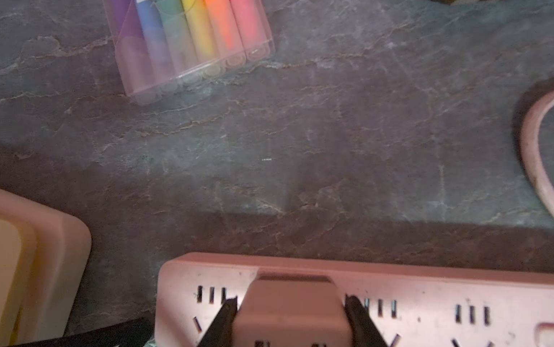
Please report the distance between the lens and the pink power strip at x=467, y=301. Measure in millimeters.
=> 111 mm.
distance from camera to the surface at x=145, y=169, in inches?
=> 6.5 in.
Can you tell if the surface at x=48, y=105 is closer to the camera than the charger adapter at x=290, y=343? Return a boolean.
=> False
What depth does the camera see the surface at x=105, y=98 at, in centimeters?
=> 17.2 cm.
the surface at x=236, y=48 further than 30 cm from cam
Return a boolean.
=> False
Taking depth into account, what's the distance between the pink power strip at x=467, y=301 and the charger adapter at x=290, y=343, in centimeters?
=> 9.3 cm.
